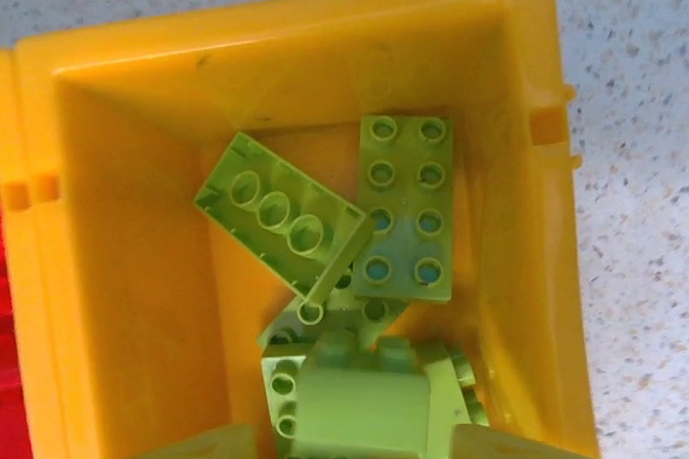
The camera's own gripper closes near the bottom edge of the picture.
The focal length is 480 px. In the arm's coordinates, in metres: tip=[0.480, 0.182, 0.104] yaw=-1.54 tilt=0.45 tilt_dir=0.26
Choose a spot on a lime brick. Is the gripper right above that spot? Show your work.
Lime brick: pixel (362, 405)
Going straight down, the gripper lands at: (363, 404)
Error right in the image ~ 0.000 m
Error up in the image ~ 0.000 m
Image right, in the arm's axes = (cos(yaw), sin(yaw)) = (cos(-1.54), sin(-1.54)) = (0.031, -1.000)
Image up, in the arm's axes = (-sin(yaw), cos(yaw)) = (1.000, 0.031)
Move = error right * image right + error up * image up = 0.000 * (0.031, -1.000) + 0.000 * (1.000, 0.031) = (0.000, 0.000) m
Target = tip + move = (0.480, 0.182) + (0.000, 0.000) = (0.480, 0.182) m
Length of the move = sqrt(0.000**2 + 0.000**2) = 0.000 m
Lined up (within 0.02 m)? 0.000 < 0.02, so yes
